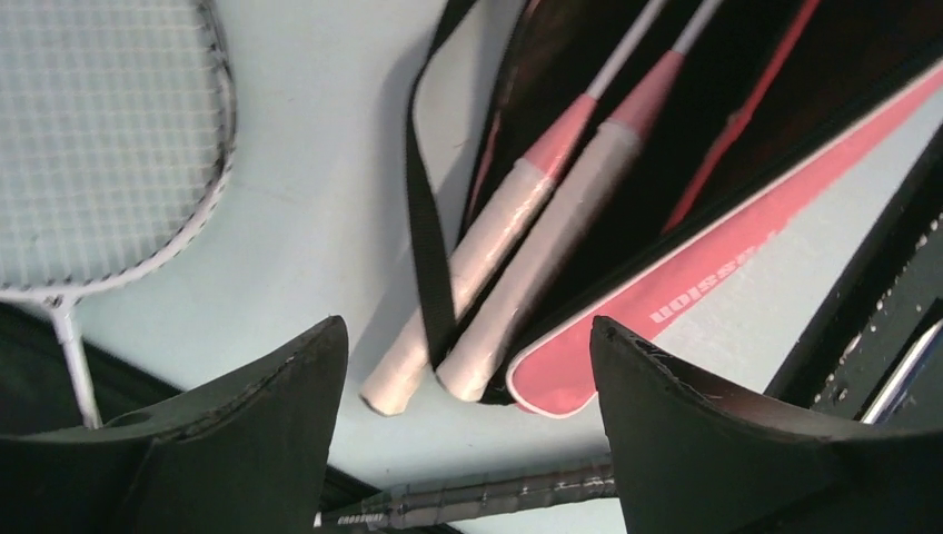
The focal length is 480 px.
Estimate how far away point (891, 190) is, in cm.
33.1
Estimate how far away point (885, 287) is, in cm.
34.5
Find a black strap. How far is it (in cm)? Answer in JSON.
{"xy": [430, 258], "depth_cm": 27.0}
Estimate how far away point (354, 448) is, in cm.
30.6
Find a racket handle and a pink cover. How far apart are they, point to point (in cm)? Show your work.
Racket handle: pixel (469, 366), depth: about 26.2 cm
Pink cover: pixel (552, 386), depth: about 26.7 cm
Gap across the image: about 4.8 cm
Depth gap = 26.7 - 26.2 = 0.5 cm
Distance = sqrt(gap across the image^2 + depth gap^2) = sqrt(4.8^2 + 0.5^2) = 4.8 cm
